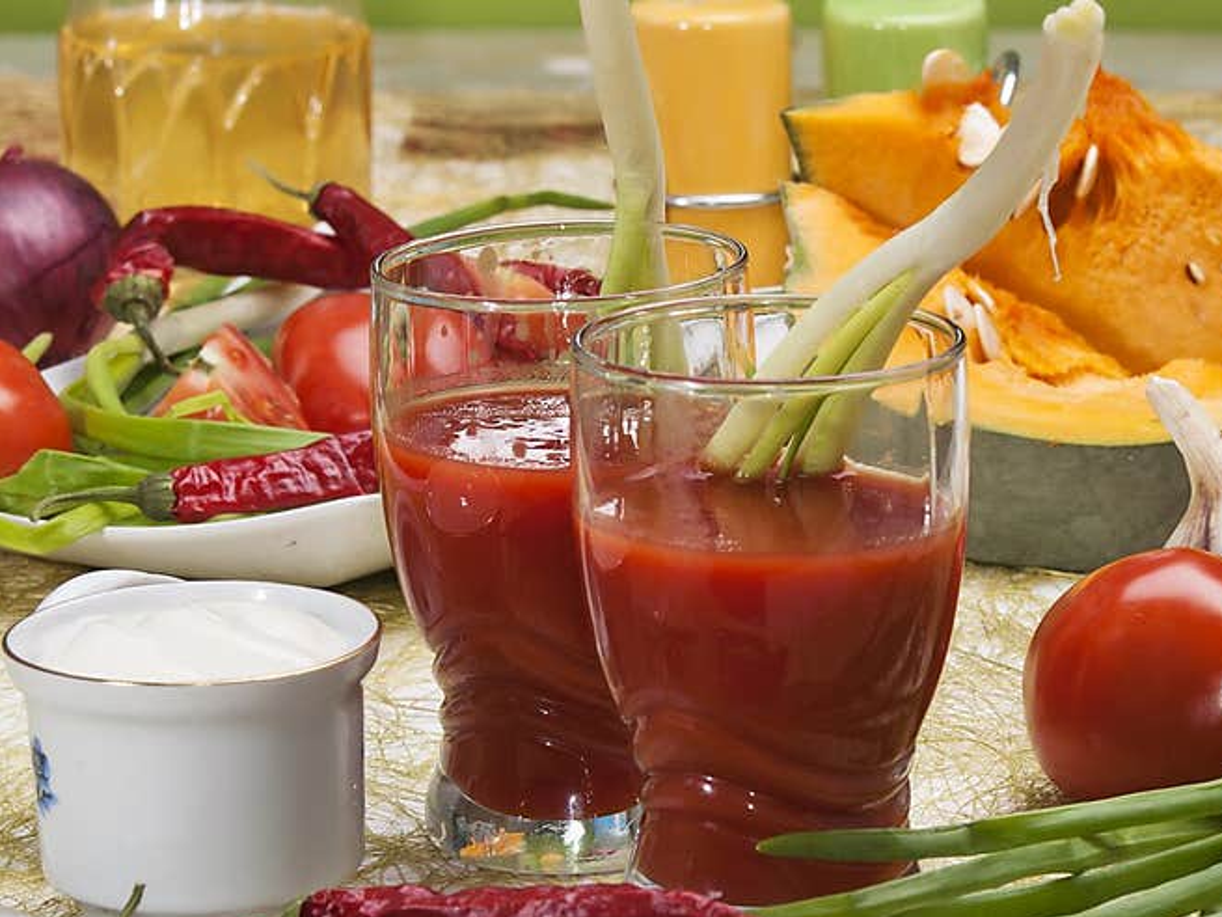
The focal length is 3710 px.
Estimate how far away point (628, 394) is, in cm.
70.4
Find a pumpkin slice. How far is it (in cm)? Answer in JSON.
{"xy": [1163, 230], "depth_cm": 99.3}
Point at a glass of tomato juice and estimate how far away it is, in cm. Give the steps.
Position in the image: (507, 526)
Endpoints: (496, 230), (524, 867)
Size in the image = sqrt((524 - 496)**2 + (867 - 230)**2) = 638 px
Real size ~ 13.0 cm
Depth = focal length * real size / size in the image = 3710 * 13.0 / 638 = 75.6 cm
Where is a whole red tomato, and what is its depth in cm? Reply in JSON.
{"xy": [1176, 675], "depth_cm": 77.0}
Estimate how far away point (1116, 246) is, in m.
0.995
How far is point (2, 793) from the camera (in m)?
0.806
